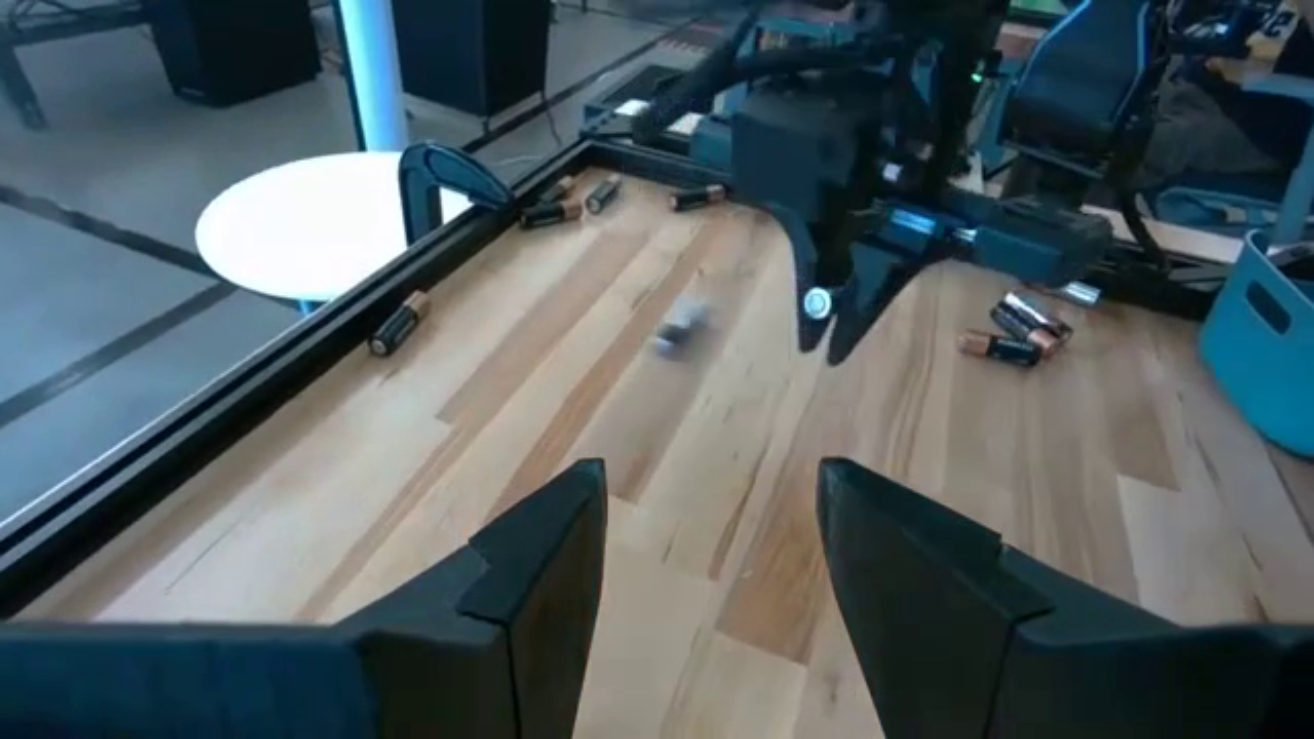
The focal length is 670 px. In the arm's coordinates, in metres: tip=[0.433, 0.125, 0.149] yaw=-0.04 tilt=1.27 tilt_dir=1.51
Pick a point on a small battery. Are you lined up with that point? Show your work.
Small battery: pixel (545, 214)
Where the gripper would land if lowered vertically: below the picture
Offset right in the picture ≈ -0.090 m
Offset up in the picture ≈ 0.388 m
Picture right, in the arm's axes = (cos(yaw), sin(yaw)) = (cos(-0.04), sin(-0.04)) = (0.999, -0.040)
Picture up, in the arm's axes = (-sin(yaw), cos(yaw)) = (0.040, 0.999)
Move = offset right · picture right + offset up · picture up = -0.090 · (0.999, -0.040) + 0.388 · (0.040, 0.999) = (-0.074, 0.391) m
Goal = tip + move = (0.433, 0.125) + (-0.074, 0.391) = (0.359, 0.516) m
Length of the move = √((-0.074)² + 0.391²) = 0.398 m
Lined up (within 0.02 m)? 0.398 ≥ 0.02, so no
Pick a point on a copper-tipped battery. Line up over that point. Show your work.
Copper-tipped battery: pixel (395, 331)
Where the gripper would land if lowered vertically: below the picture
Offset right in the picture ≈ -0.150 m
Offset up in the picture ≈ 0.233 m
Picture right, in the arm's axes = (cos(yaw), sin(yaw)) = (cos(-0.04), sin(-0.04)) = (0.999, -0.040)
Picture up, in the arm's axes = (-sin(yaw), cos(yaw)) = (0.040, 0.999)
Move = offset right · picture right + offset up · picture up = -0.150 · (0.999, -0.040) + 0.233 · (0.040, 0.999) = (-0.141, 0.239) m
Goal = tip + move = (0.433, 0.125) + (-0.141, 0.239) = (0.292, 0.364) m
Length of the move = √((-0.141)² + 0.239²) = 0.277 m
Lined up to begin with (within 0.02 m)? 0.277 ≥ 0.02, so no
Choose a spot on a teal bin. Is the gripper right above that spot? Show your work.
Teal bin: pixel (1257, 337)
Where the gripper would land if lowered vertically: below the picture
Offset right in the picture ≈ 0.351 m
Offset up in the picture ≈ 0.250 m
Picture right, in the arm's axes = (cos(yaw), sin(yaw)) = (cos(-0.04), sin(-0.04)) = (0.999, -0.040)
Picture up, in the arm's axes = (-sin(yaw), cos(yaw)) = (0.040, 0.999)
Move = offset right · picture right + offset up · picture up = 0.351 · (0.999, -0.040) + 0.250 · (0.040, 0.999) = (0.361, 0.236) m
Goal = tip + move = (0.433, 0.125) + (0.361, 0.236) = (0.794, 0.361) m
Length of the move = √(0.361² + 0.236²) = 0.431 m
Lined up (within 0.02 m)? 0.431 ≥ 0.02, so no
